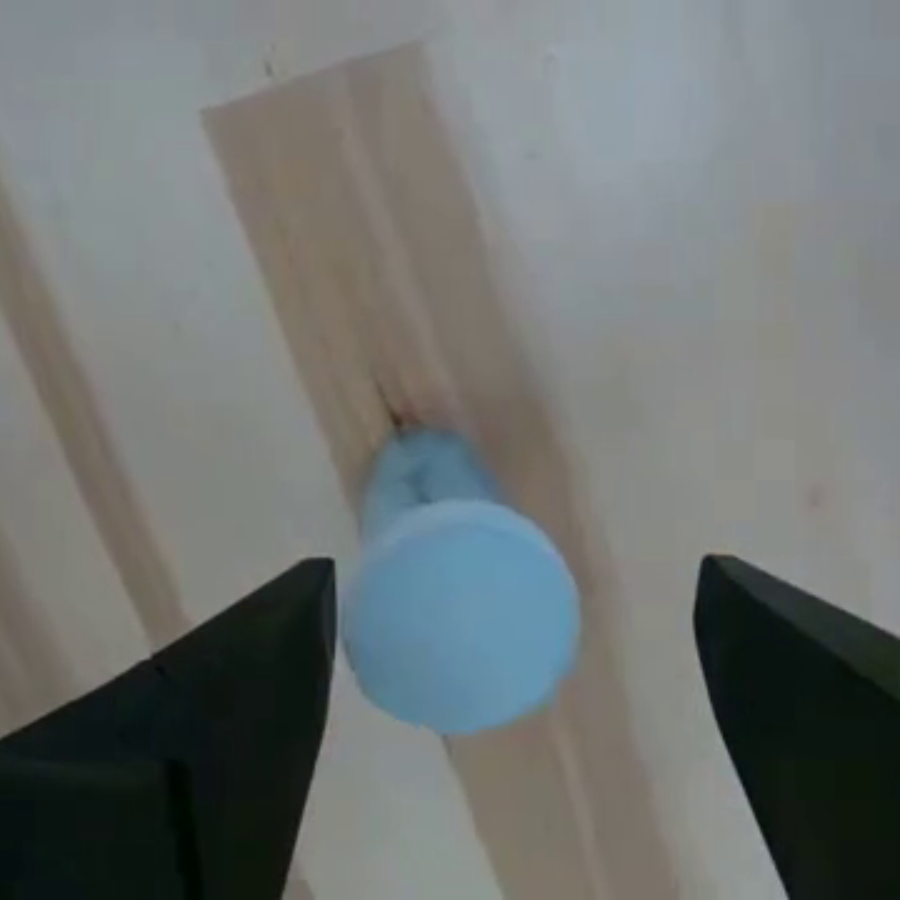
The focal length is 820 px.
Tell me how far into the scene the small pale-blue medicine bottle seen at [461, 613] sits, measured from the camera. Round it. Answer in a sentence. It's 0.09 m away.
